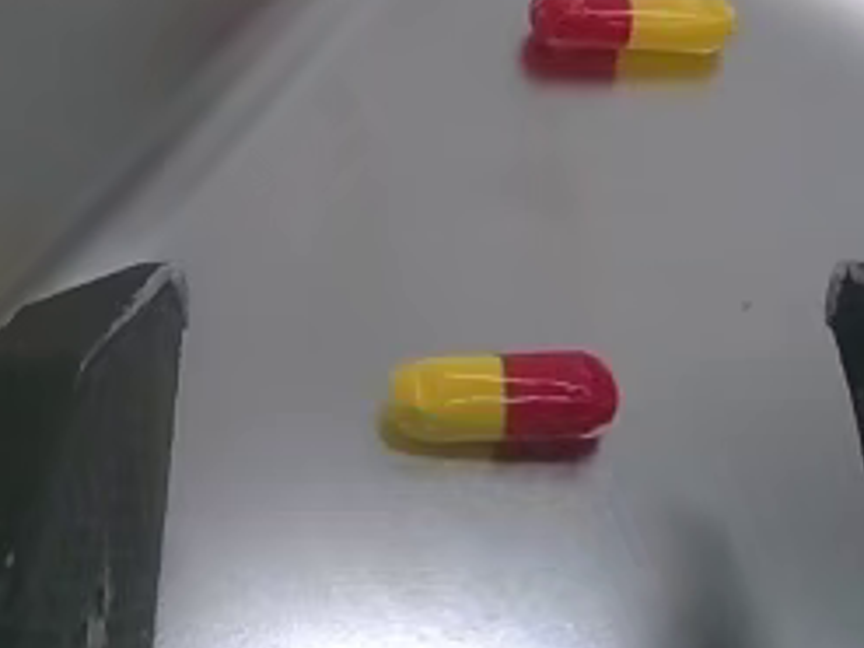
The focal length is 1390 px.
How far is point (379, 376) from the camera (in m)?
0.13
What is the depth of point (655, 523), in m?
0.12
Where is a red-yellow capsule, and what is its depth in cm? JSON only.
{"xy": [522, 394], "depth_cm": 11.7}
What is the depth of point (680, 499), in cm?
12.0
